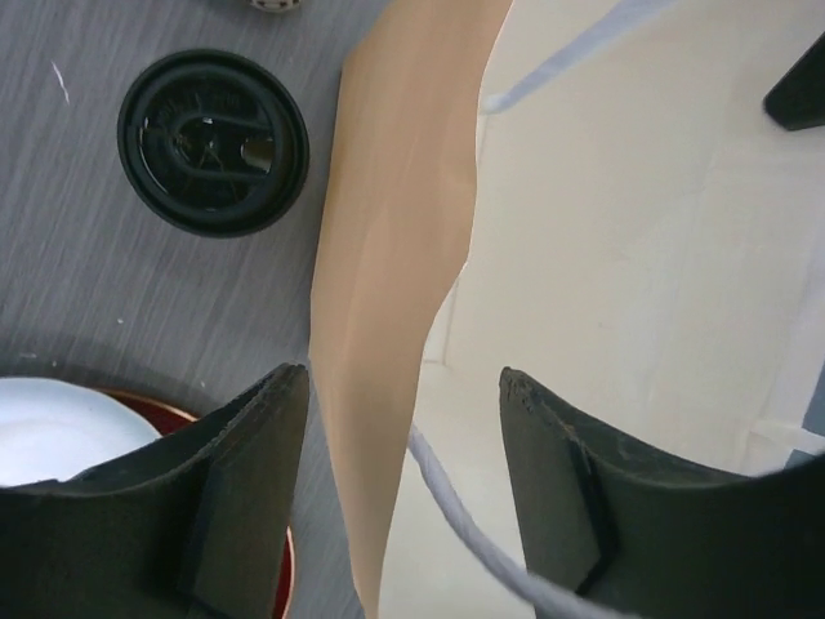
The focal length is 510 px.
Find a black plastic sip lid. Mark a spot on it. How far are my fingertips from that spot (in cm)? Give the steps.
Where the fingertips would meet: at (402, 374), depth: about 14.9 cm
Black plastic sip lid: at (213, 142), depth: about 23.7 cm
Forward = object depth - fingertip depth = 23.7 - 14.9 = 8.8 cm
Right of the fingertips: about -9.1 cm
Down from the fingertips: about -9.8 cm
Distance = sqrt(forward^2 + right^2 + down^2) = sqrt(8.8^2 + (-9.1)^2 + (-9.8)^2) = 16.0 cm
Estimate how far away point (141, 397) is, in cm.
35.1
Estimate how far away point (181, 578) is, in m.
0.067
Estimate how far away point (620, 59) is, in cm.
38.3
